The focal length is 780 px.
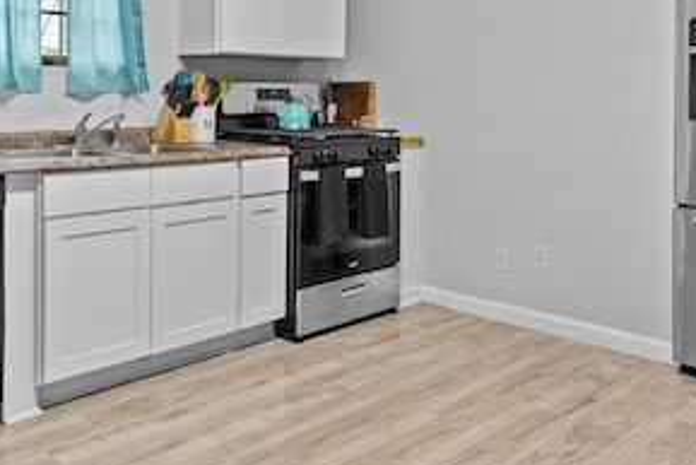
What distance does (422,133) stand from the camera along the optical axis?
15.3 feet

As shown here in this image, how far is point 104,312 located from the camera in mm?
3003

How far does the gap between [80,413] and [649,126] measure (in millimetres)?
2791

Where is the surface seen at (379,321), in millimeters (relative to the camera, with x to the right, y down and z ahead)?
(143, 456, 4306)

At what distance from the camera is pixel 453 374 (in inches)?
140

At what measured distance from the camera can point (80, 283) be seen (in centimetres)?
290

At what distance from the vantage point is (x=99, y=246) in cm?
295

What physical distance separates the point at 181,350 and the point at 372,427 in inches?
38.1

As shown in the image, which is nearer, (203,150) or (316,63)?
(203,150)

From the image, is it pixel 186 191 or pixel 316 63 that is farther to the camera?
pixel 316 63

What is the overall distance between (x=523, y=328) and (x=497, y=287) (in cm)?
25

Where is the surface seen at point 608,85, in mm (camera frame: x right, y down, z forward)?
(1224, -719, 3917)

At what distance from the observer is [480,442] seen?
2.91m

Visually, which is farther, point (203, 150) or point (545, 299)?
point (545, 299)

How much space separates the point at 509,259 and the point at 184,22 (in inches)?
84.2

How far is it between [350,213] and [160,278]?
1.25 metres

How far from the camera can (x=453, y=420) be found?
3084 millimetres

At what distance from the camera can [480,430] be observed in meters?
3.01

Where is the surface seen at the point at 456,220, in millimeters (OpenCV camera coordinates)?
(585, -84, 4557)

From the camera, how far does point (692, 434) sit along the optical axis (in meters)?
3.11

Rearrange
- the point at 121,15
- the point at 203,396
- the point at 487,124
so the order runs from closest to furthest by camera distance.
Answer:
1. the point at 203,396
2. the point at 121,15
3. the point at 487,124

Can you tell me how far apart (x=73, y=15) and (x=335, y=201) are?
5.20 ft

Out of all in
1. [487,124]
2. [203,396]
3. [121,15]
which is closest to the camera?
[203,396]
